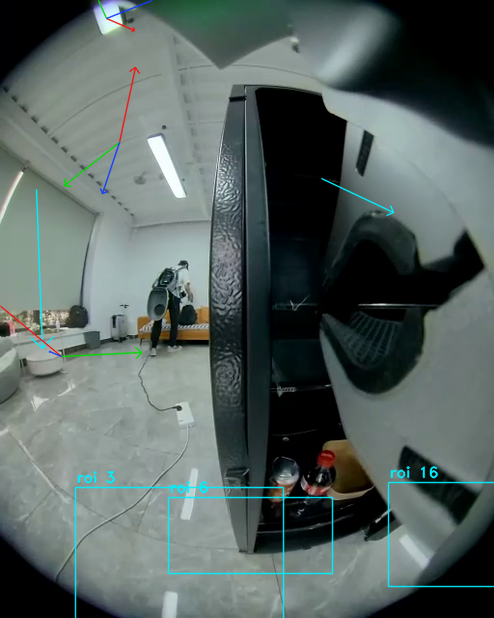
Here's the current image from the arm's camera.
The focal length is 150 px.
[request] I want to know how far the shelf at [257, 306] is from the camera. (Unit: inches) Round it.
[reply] about 3in
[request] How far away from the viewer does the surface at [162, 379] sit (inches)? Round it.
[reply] about 47in
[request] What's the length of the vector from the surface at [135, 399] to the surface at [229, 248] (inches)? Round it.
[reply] about 52in
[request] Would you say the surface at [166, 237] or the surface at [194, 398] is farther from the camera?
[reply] the surface at [166, 237]
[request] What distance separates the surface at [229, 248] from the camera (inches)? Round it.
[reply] about 3in
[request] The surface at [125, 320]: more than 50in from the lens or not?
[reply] yes
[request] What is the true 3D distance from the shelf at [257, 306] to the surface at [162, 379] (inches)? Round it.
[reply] about 60in
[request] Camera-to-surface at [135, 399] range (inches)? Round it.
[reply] about 33in
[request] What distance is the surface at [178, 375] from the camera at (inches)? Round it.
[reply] about 52in
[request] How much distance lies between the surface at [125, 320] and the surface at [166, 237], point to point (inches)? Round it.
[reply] about 81in
